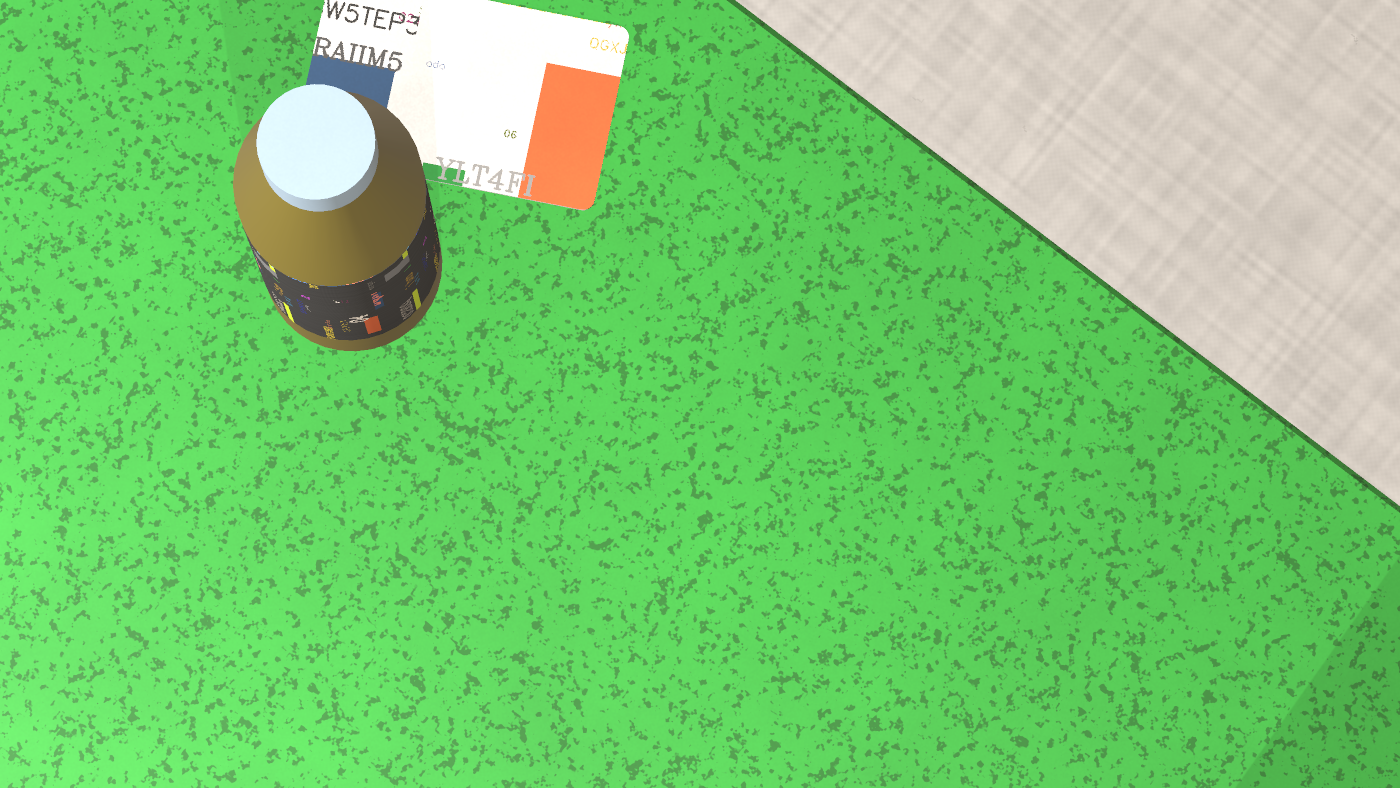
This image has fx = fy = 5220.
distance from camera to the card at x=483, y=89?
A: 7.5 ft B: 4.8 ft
B
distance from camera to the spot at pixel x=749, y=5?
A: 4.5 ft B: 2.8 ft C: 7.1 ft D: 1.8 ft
C
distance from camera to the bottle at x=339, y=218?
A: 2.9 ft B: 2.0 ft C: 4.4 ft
C
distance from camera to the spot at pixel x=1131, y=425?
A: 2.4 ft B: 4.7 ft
B
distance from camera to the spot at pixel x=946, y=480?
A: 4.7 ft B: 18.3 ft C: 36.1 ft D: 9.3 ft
A
